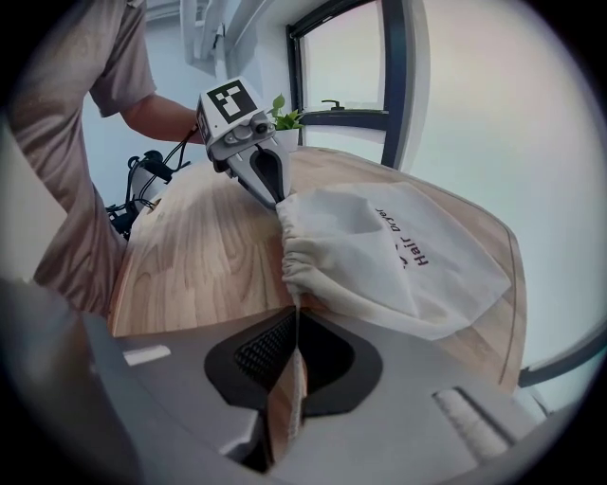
Query: In this picture, how far from the camera is the drawstring located at (296,313)?
A) 38.6 cm
B) 10.1 cm
C) 19.8 cm
Result: B)
Query: Which of the two, the spot at pixel (191,135) or the small green plant located at (287,118), is further from the camera?
A) the spot at pixel (191,135)
B) the small green plant located at (287,118)
Result: B)
Query: How far does the camera sit from the spot at pixel (207,296)?
A) 3.1 cm
B) 8.0 cm
C) 12.8 cm
D) 5.0 cm
Result: C)
Query: In terms of depth, which comes first from the camera: the spot at pixel (237,304) or the spot at pixel (389,148)?
A) the spot at pixel (237,304)
B) the spot at pixel (389,148)
Result: A)
Query: The drawstring located at (296,313) to the small green plant located at (287,118), how far?
A) 94.2 cm
B) 45.5 cm
C) 65.5 cm
D) 135.5 cm
Result: C)
Query: Tell me how far into the scene the spot at pixel (294,134) sits, measured from the camera.
A) 89.7 cm
B) 52.0 cm
C) 30.1 cm
Result: B)
Query: What is the direct line distance between the spot at pixel (303,108) and the spot at pixel (237,304)?
A) 670.1 cm
B) 141.3 cm
C) 307.7 cm
D) 1459.5 cm
Result: B)
Query: Who's closer to the camera, the spot at pixel (303,108) or the spot at pixel (315,170)?
A) the spot at pixel (303,108)
B) the spot at pixel (315,170)
Result: B)
